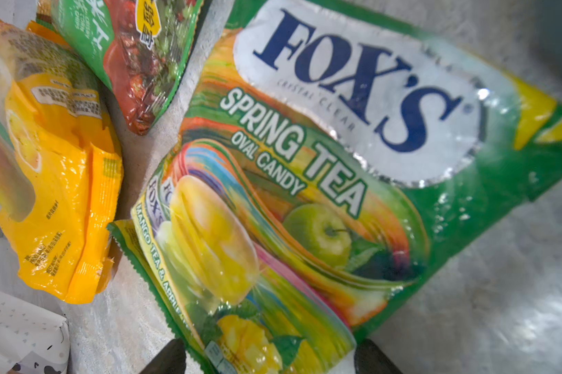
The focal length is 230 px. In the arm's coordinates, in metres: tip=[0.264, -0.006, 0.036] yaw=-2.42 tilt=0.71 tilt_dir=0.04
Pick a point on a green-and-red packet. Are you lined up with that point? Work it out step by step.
Green-and-red packet: pixel (136, 52)
Spot straight below the gripper: (293, 326)
Offset right in the image ~ -0.095 m
Offset up in the image ~ 0.145 m
Image right, in the arm's axes = (cos(yaw), sin(yaw)) = (cos(-2.42), sin(-2.42)) = (-0.751, -0.661)
Image up, in the arm's axes = (-sin(yaw), cos(yaw)) = (0.661, -0.751)
Move = offset right * image right + offset up * image up = -0.095 * (-0.751, -0.661) + 0.145 * (0.661, -0.751) = (0.167, -0.046) m
Goal = tip + move = (0.264, -0.006) + (0.167, -0.046) = (0.431, -0.052) m
Distance to move = sqrt(0.167**2 + (-0.046)**2) = 0.173 m
Lined up (within 0.02 m)? 0.173 >= 0.02, so no
